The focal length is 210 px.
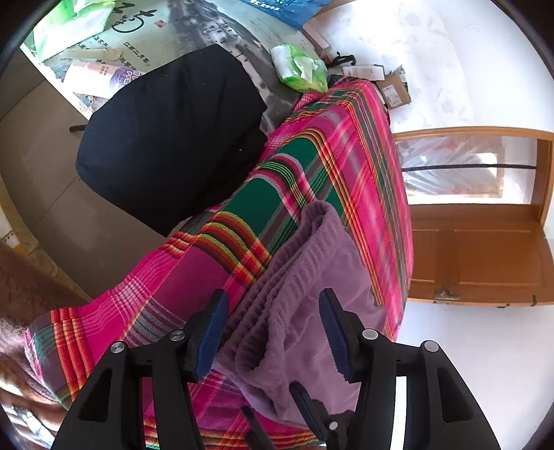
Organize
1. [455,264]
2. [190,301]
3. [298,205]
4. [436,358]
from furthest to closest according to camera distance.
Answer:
[455,264] → [298,205] → [190,301] → [436,358]

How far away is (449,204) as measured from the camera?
1.723m

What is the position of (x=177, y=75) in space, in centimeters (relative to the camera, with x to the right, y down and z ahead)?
(-12.6, -21.0, 19.5)

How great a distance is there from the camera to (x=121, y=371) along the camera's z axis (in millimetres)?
56

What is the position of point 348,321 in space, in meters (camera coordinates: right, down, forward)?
(0.036, 0.041, 0.097)

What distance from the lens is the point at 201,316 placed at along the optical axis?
3.93 inches

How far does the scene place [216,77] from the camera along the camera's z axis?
0.231m

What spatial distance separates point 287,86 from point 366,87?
22.1 cm

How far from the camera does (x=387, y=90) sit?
101.2cm

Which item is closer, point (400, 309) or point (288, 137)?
point (288, 137)

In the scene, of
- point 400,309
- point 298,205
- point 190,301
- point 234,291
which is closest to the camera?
point 190,301

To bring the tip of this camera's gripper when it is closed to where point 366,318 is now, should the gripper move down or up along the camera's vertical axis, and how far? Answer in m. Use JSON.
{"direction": "down", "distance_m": 0.094}

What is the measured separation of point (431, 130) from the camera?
3.782 ft

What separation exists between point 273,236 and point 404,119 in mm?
1697

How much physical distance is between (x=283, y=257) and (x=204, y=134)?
0.629 feet

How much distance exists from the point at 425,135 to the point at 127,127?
1.814 metres

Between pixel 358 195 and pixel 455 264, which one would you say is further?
pixel 455 264

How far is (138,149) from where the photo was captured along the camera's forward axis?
0.630 ft

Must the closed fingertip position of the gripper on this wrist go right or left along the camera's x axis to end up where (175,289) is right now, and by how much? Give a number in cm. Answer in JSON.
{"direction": "left", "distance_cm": 6.4}

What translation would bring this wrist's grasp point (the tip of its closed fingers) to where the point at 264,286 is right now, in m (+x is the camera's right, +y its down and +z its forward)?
(-0.008, 0.002, 0.033)

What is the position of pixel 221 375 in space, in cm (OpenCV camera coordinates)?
(-4.3, 10.9, 14.2)

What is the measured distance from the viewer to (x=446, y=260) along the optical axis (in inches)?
53.35

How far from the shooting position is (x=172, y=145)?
0.219 m

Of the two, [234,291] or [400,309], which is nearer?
[234,291]

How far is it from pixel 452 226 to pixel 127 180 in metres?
2.277

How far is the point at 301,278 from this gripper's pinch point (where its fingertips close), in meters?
0.041

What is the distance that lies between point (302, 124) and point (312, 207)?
0.692 feet
